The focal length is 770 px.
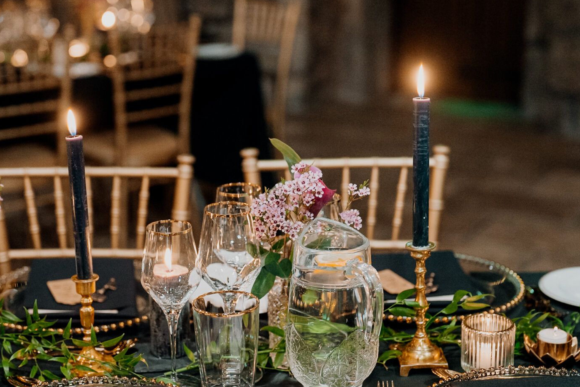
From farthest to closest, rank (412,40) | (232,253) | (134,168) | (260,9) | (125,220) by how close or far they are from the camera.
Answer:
(412,40) → (260,9) → (125,220) → (134,168) → (232,253)

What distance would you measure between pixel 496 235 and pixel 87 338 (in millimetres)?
2677

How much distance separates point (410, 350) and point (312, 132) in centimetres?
427

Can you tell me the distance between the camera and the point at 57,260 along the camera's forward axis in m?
1.32

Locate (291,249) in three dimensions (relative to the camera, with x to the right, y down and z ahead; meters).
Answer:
(0.00, 0.07, 1.02)

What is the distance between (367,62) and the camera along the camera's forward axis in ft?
20.8

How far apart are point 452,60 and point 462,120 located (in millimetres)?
937

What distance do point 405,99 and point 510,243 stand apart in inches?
126

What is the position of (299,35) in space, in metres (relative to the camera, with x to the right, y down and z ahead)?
(0.07, -1.19, 5.80)

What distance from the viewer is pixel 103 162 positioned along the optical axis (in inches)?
127

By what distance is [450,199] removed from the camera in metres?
3.91

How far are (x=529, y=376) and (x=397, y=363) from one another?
0.18 meters

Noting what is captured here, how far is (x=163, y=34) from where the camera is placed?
3328 millimetres

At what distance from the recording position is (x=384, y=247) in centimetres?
169

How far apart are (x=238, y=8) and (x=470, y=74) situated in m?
2.51

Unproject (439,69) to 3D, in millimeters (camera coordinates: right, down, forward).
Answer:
(1238, -1030, 6425)

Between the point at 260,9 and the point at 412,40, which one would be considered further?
the point at 412,40

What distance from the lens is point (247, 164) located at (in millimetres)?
1642

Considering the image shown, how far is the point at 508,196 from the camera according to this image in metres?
3.97

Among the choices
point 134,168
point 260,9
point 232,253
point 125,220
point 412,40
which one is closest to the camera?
point 232,253

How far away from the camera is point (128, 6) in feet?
12.1

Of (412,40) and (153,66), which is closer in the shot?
(153,66)
